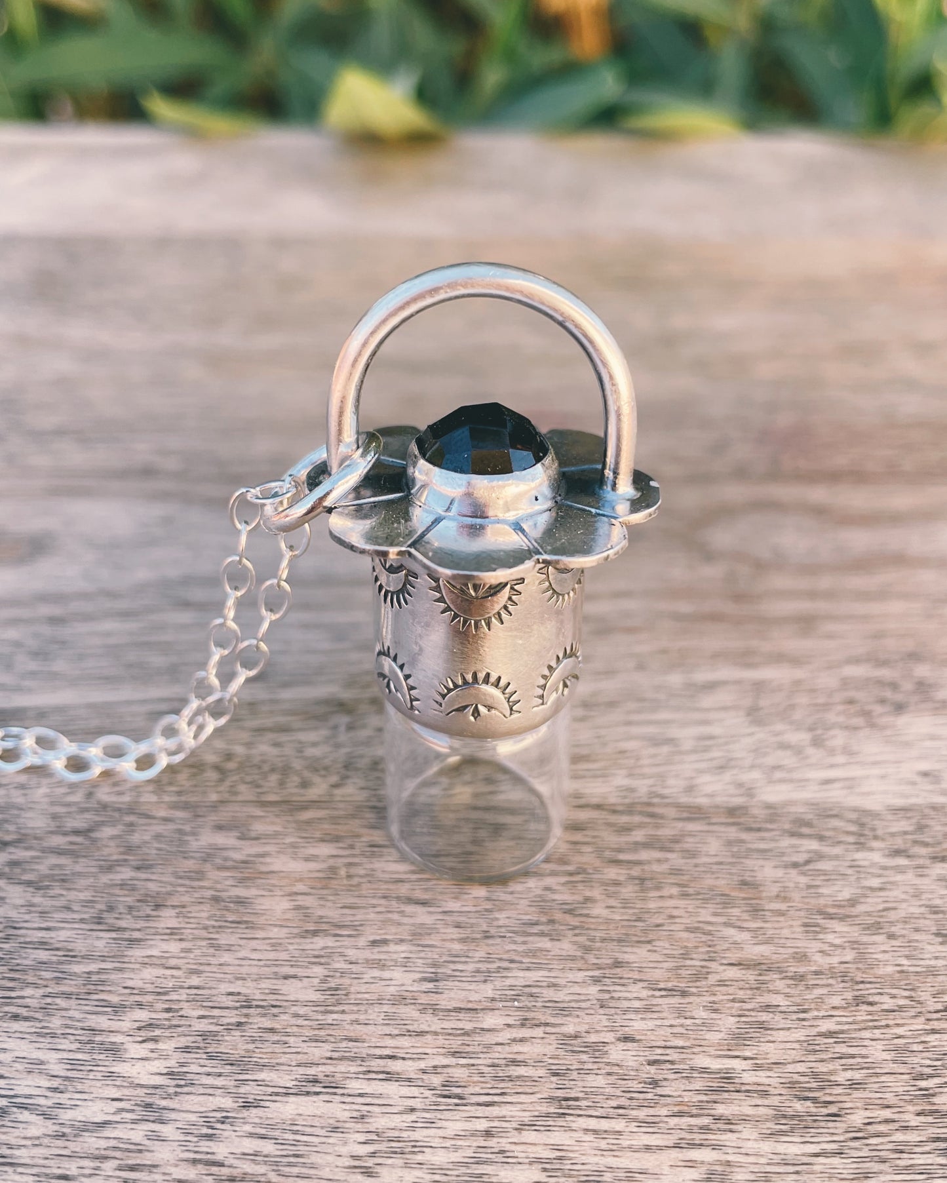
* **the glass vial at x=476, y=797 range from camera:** 15 centimetres
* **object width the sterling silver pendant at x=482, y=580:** 3 centimetres
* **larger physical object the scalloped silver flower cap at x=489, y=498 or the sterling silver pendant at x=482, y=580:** The sterling silver pendant
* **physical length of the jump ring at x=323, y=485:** 1 centimetre
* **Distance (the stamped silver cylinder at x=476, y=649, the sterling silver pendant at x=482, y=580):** 1 centimetre
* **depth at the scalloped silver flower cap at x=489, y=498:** 12 centimetres
